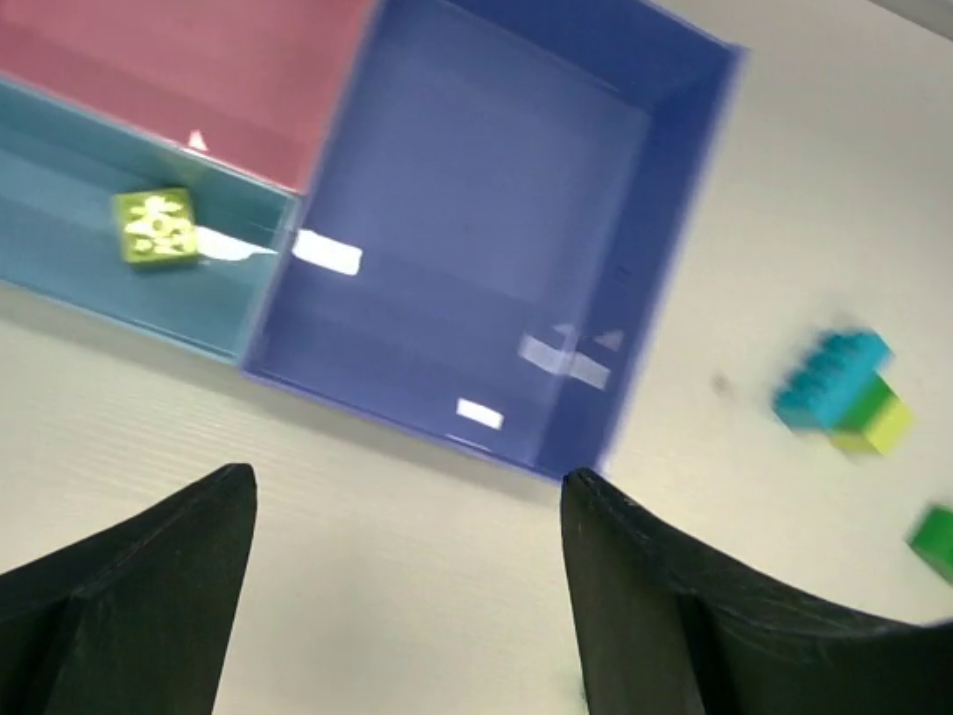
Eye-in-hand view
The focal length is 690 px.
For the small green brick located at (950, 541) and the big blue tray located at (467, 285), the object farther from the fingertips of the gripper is the small green brick.
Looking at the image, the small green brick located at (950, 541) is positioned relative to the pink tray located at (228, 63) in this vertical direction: down.
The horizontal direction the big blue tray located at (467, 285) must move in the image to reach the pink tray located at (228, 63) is left.
